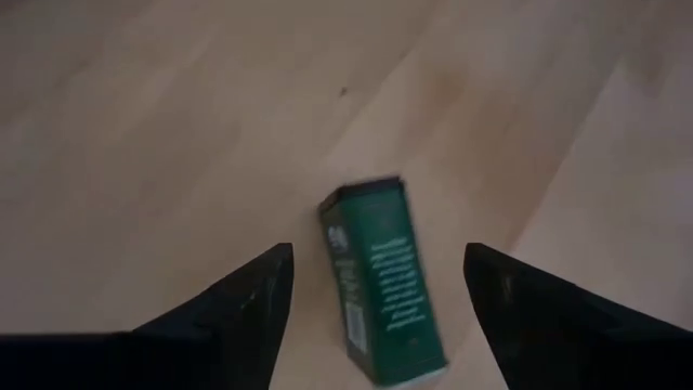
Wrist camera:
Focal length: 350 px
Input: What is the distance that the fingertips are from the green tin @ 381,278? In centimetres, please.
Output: 3.2 cm
